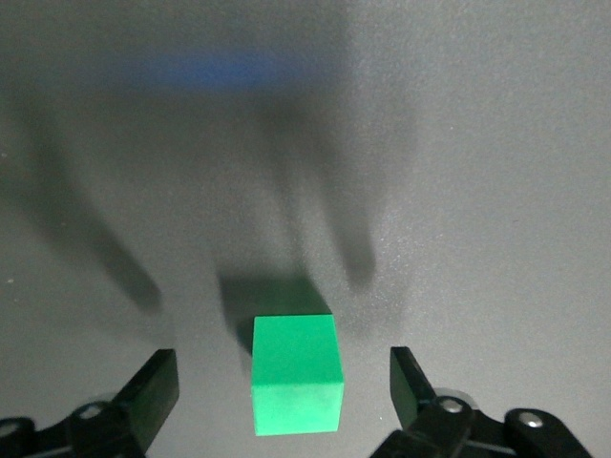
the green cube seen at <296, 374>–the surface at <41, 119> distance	11.6cm
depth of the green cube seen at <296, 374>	13.7cm
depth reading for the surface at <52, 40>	9.3cm
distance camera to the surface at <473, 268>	14.9cm
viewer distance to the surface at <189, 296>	14.6cm
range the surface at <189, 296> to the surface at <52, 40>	9.3cm
